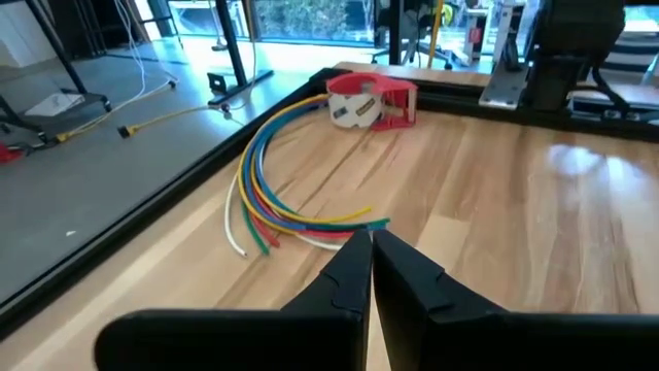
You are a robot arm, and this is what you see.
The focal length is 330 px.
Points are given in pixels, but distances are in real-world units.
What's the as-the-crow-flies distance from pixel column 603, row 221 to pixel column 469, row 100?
I get 0.26 meters.
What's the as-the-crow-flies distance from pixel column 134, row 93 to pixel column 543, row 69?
I get 3.56 meters.
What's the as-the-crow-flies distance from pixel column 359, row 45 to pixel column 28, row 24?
I get 3.47 meters.
